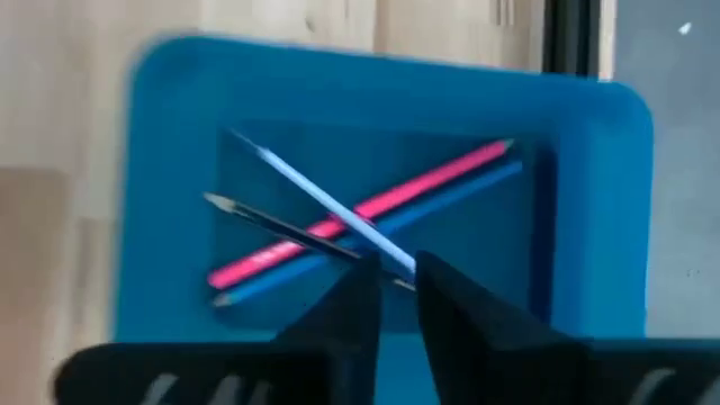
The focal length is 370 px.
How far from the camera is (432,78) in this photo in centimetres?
14.0

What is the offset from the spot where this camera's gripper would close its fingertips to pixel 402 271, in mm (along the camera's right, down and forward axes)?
(8, 17, 76)

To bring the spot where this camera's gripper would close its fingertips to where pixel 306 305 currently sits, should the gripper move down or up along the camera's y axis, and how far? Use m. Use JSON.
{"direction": "down", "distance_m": 0.033}

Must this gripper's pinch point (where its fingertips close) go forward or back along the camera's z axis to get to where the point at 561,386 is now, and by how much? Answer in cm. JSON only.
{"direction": "back", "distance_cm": 7.0}

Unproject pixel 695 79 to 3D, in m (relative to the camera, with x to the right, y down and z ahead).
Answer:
(0.193, -0.072, 0.211)

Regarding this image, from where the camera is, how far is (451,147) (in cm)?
19.3

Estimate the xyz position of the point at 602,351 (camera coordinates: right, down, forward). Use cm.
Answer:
(2.3, 1.4, 3.5)

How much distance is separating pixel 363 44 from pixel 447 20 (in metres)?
0.048

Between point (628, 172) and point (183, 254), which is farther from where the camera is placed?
point (183, 254)

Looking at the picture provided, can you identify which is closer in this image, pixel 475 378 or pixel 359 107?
pixel 475 378

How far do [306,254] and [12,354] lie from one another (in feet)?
0.456

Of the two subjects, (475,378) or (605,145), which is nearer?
(475,378)

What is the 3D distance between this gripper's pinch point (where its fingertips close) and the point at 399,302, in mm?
84

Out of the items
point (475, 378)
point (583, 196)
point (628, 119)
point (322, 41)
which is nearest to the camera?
point (475, 378)

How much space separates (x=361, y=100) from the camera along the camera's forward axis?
0.544 ft

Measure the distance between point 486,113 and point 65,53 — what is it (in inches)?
7.87

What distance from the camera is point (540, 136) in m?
0.183

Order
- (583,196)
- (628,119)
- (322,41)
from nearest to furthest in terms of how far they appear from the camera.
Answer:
(628,119), (583,196), (322,41)

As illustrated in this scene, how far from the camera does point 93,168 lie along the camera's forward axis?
17.0 centimetres

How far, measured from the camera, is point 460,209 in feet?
0.628

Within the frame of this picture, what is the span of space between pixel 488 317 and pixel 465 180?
0.134 metres

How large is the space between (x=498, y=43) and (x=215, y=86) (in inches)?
5.84

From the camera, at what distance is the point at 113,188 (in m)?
0.172

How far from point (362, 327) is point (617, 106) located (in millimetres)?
138

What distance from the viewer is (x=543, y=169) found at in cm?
19.0

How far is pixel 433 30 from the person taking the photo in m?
0.193

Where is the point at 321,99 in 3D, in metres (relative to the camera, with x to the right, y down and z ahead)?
(-0.021, -0.047, 0.166)
